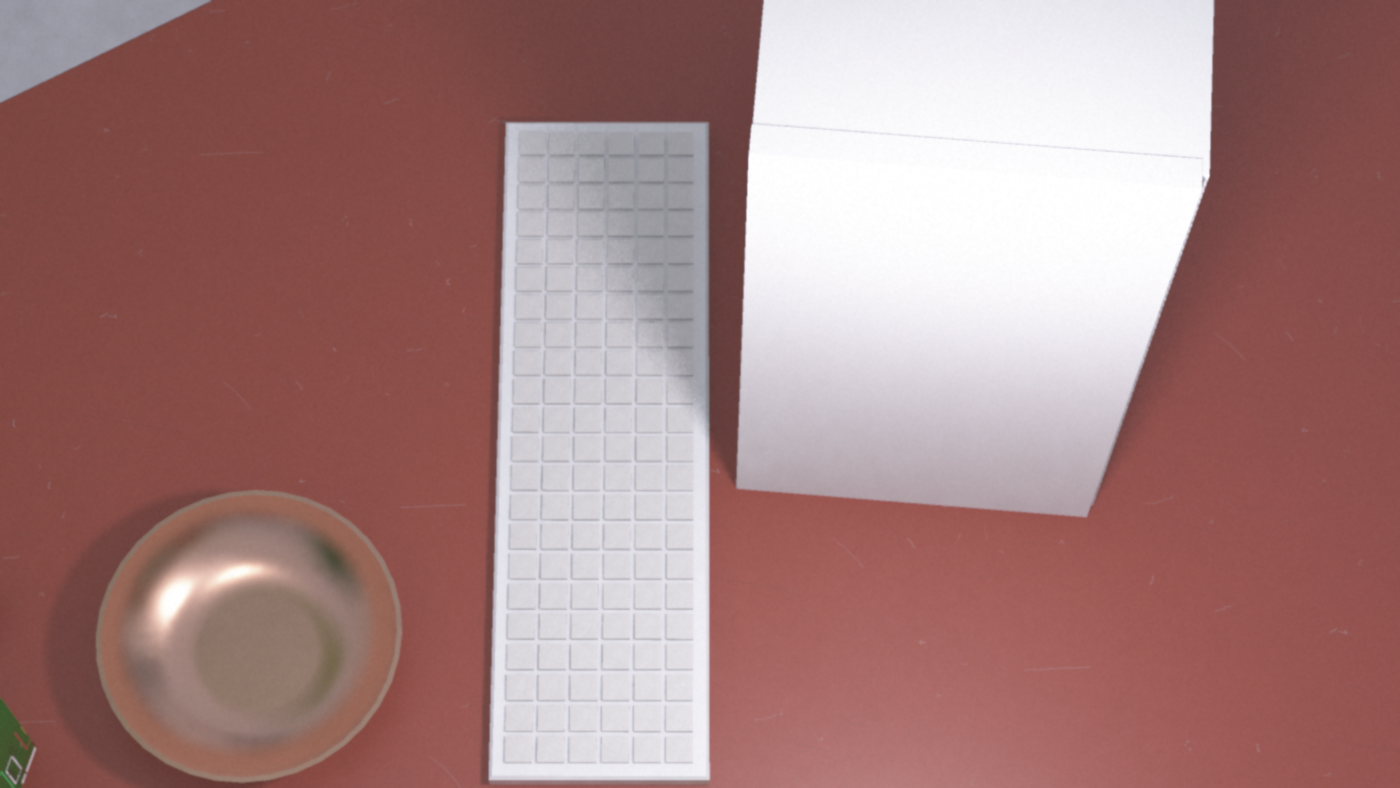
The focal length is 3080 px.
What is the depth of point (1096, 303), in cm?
159.9
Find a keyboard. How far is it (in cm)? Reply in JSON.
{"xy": [603, 457], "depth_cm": 189.2}
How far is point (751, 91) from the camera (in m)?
2.003
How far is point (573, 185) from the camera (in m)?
1.961
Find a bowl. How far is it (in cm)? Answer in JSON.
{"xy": [248, 636], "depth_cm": 185.8}
